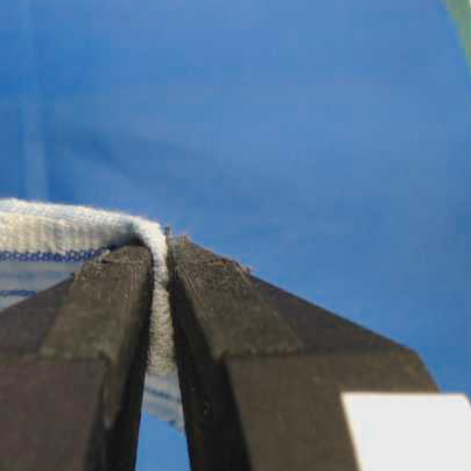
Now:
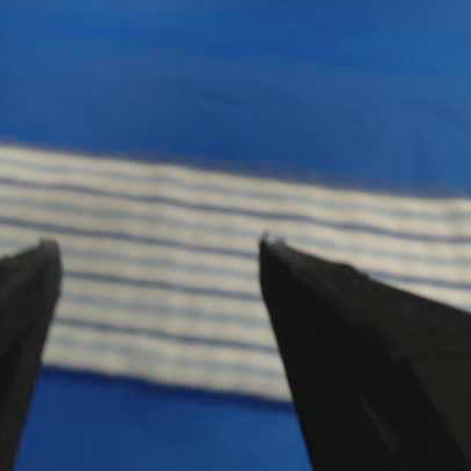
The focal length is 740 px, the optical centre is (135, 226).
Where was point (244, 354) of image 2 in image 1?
out of view
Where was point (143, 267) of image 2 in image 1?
out of view
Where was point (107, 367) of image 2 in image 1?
out of view
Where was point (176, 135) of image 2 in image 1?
out of view
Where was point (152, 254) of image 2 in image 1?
out of view
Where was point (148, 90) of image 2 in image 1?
out of view
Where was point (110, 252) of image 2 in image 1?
out of view
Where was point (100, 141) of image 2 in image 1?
out of view
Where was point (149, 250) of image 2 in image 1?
out of view
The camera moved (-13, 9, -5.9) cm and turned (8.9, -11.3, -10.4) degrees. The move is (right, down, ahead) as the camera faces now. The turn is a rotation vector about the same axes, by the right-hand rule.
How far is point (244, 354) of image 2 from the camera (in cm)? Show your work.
In image 1: out of view, so can't triangulate
Estimated depth ≈ 35.0 cm
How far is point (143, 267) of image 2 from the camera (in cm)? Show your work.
In image 1: out of view, so can't triangulate
Estimated depth ≈ 38.3 cm
